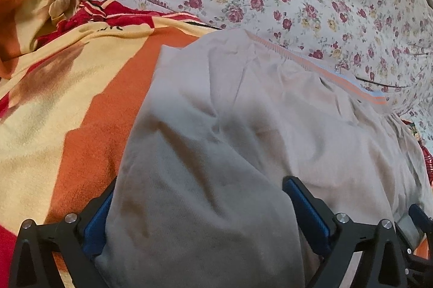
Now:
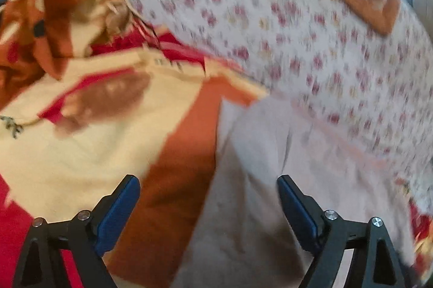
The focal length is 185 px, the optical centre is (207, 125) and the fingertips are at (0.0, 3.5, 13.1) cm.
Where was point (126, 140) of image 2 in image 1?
[52, 112]
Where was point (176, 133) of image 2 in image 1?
[105, 93]
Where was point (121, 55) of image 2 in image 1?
[64, 36]
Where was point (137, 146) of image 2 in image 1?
[62, 115]
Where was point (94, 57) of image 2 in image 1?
[41, 47]
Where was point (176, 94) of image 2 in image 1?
[113, 55]
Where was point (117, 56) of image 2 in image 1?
[60, 38]
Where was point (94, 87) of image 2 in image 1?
[34, 73]
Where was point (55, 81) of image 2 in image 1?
[7, 81]
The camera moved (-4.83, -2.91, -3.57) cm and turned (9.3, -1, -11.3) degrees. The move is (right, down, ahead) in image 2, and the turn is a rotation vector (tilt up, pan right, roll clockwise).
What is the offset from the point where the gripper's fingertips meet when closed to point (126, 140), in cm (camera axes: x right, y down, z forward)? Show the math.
Match in image 1: (52, 112)
Lens distortion: too large to triangulate
Depth ≈ 14.3 cm
Right of the camera ≈ -6.8 cm
Down from the camera ≈ 1.2 cm
Offset = (right, down, depth) - fingertips = (-6.8, 1.2, 14.3) - (0.0, 3.5, 13.1) = (-6.8, -2.3, 1.2) cm
Between the fingers? no
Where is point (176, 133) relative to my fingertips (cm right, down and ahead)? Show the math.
Match in image 1: (105, 93)
Lens distortion: too large to triangulate
Depth ≈ 17.7 cm
Right of the camera = (x - centre x) × depth / focal length = (176 - 207) × 17.7 / 185 = -3.0 cm
Down from the camera = (y - centre y) × depth / focal length = (133 - 125) × 17.7 / 185 = 0.8 cm
Offset = (right, down, depth) - fingertips = (-3.0, 0.8, 17.7) - (0.0, 3.5, 13.1) = (-3.0, -2.7, 4.6) cm
Between the fingers? no
